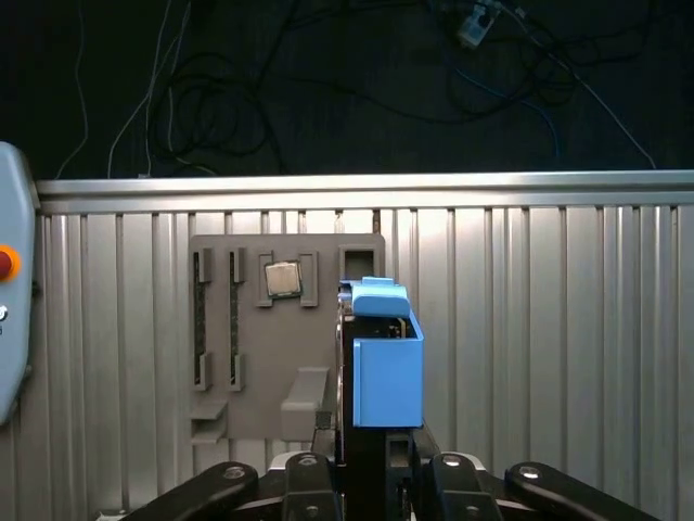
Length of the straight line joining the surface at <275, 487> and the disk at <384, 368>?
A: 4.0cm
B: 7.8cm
A

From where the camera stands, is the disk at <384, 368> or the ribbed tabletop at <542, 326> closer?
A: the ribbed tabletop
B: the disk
B

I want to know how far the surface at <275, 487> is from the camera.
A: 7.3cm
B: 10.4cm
B

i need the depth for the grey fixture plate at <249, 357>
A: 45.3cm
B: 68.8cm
A

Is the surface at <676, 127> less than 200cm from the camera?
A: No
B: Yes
B

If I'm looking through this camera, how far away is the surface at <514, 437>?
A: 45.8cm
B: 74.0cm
A

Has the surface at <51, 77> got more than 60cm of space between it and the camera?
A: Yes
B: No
A

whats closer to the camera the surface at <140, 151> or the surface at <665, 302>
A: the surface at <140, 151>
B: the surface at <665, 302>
B

